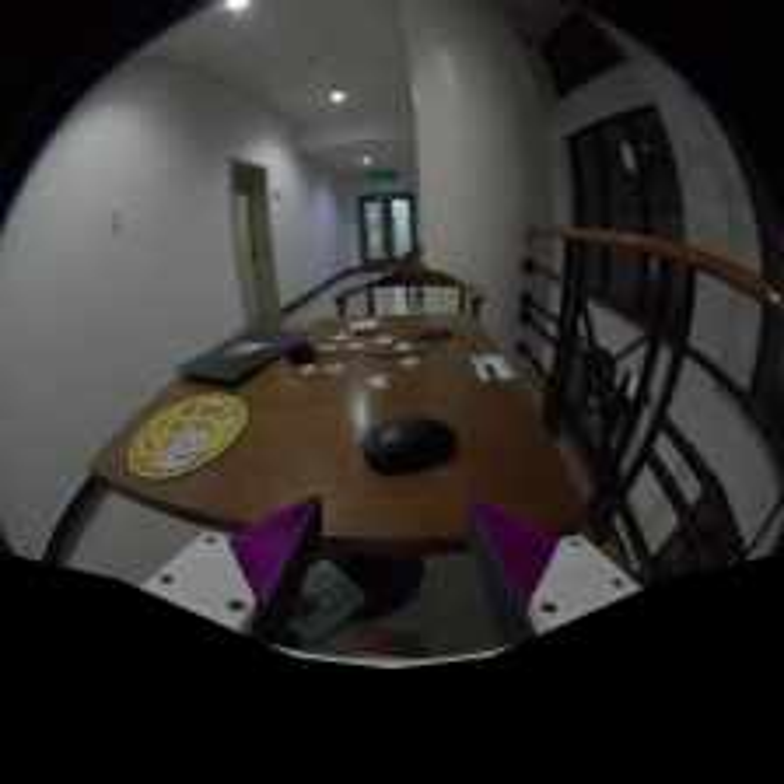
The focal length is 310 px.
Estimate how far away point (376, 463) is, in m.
0.319
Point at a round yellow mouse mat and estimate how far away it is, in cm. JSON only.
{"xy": [187, 435], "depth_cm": 38.3}
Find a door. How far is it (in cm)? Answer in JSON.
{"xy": [383, 225], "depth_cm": 634.1}
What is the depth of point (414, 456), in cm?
31.9
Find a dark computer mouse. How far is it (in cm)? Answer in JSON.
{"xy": [411, 442], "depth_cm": 32.1}
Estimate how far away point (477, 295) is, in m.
1.127
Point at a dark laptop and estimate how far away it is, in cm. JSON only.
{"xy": [239, 358], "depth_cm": 61.9}
